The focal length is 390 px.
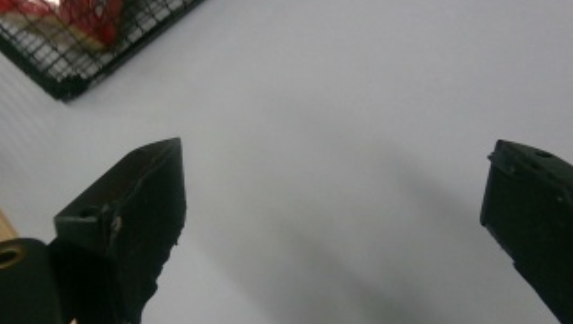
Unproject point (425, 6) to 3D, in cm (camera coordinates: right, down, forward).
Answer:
(9.3, -10.4, 25.3)

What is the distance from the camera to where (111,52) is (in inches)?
11.11

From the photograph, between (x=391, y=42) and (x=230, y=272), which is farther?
(x=391, y=42)

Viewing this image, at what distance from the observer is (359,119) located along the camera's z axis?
0.722 ft

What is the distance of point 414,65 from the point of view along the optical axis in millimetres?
232

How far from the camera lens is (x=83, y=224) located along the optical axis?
0.208 feet

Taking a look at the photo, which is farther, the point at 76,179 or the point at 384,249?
the point at 76,179

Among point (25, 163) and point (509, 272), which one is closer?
point (509, 272)

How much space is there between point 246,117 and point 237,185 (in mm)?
45

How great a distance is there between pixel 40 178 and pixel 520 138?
0.274m

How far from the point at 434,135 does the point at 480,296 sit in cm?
8.3

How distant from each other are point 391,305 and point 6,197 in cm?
22.7

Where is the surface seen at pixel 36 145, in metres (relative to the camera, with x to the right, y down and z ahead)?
(-0.160, -0.010, 0.252)

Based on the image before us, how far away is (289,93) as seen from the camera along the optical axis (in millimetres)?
238

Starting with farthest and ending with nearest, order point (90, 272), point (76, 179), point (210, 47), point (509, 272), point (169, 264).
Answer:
1. point (210, 47)
2. point (76, 179)
3. point (169, 264)
4. point (509, 272)
5. point (90, 272)

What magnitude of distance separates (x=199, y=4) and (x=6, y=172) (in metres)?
0.174

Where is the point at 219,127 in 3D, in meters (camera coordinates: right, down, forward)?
(-0.040, -0.021, 0.234)

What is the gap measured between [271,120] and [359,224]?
3.17 inches

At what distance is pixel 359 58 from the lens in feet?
0.793

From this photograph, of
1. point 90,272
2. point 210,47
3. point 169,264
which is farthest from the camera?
point 210,47

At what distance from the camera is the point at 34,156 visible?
0.814 ft

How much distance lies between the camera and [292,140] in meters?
0.221

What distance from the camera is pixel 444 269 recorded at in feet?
0.572
